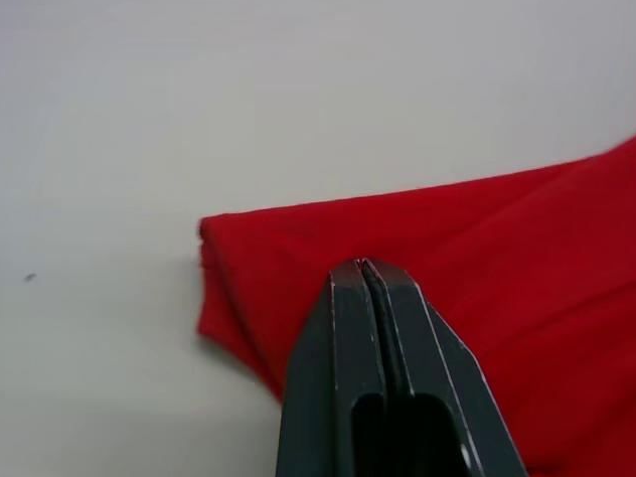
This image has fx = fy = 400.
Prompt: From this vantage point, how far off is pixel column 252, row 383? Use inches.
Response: Relative to the camera, pixel column 252, row 383 sits at a depth of 3.7 inches.

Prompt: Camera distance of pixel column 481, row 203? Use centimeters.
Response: Pixel column 481, row 203 has a depth from the camera of 11.7 centimeters.

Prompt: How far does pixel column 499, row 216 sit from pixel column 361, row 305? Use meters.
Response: The estimated distance from pixel column 499, row 216 to pixel column 361, row 305 is 0.065 meters.

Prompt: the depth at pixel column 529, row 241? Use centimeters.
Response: Along the camera's viewing axis, pixel column 529, row 241 is 10.8 centimeters out.

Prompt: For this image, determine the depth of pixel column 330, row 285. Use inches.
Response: The depth of pixel column 330, row 285 is 2.9 inches.

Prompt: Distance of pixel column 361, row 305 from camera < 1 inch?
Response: no

